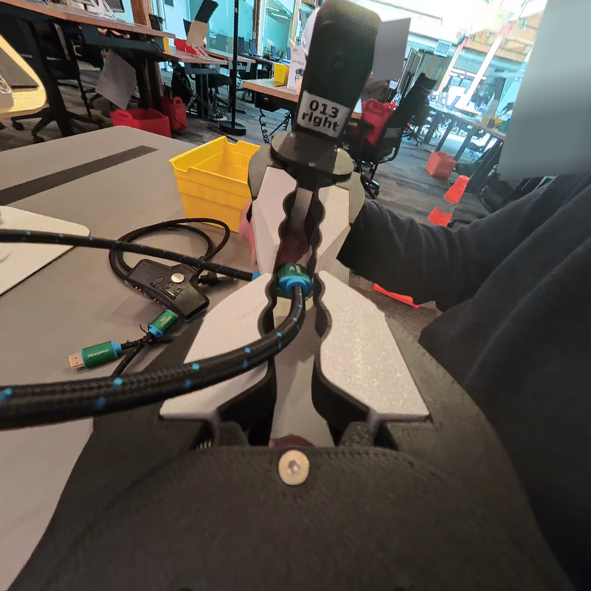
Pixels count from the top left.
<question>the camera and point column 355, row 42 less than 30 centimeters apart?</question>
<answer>Yes</answer>
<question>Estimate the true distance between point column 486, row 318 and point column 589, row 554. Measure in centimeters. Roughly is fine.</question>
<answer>17</answer>
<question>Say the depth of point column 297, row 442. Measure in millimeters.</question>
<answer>238</answer>
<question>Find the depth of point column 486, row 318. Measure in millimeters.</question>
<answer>250</answer>
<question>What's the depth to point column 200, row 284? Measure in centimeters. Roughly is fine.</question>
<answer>36</answer>
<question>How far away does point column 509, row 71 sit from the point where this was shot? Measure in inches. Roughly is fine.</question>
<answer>181</answer>
